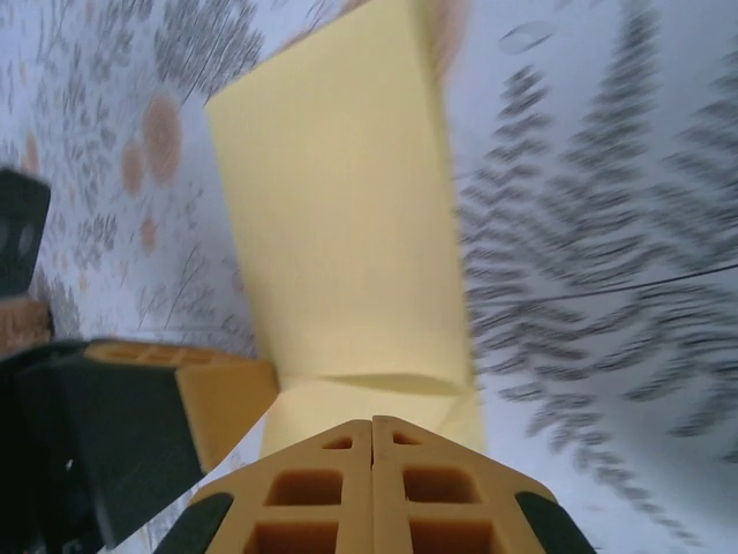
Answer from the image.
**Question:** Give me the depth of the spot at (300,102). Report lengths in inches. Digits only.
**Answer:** 5.7

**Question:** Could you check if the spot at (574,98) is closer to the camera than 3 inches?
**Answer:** no

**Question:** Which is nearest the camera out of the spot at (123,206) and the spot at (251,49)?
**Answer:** spot at (251,49)

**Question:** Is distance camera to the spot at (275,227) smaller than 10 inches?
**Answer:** yes

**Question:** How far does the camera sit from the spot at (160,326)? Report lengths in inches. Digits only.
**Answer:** 9.7

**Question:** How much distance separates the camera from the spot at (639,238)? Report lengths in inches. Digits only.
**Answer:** 3.4

